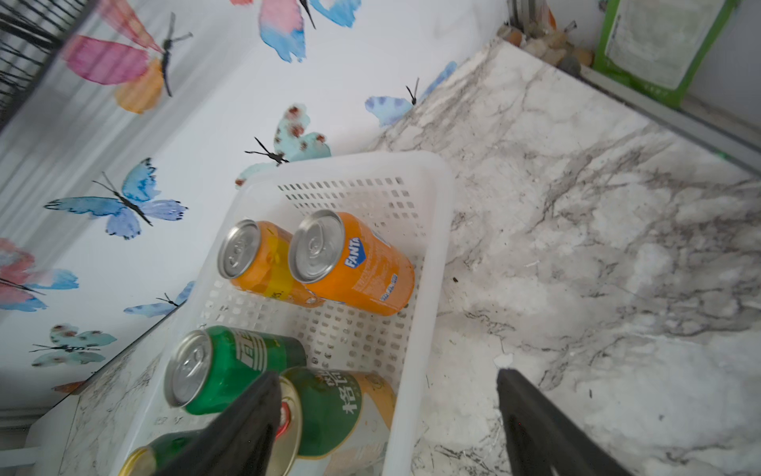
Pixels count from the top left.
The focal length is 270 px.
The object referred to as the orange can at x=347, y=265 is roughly 12.0 centimeters long.
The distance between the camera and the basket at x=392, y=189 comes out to 23.7 centimeters.
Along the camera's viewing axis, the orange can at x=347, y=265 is 18.7 centimeters out.
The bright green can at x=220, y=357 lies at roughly 21.5 centimeters from the camera.
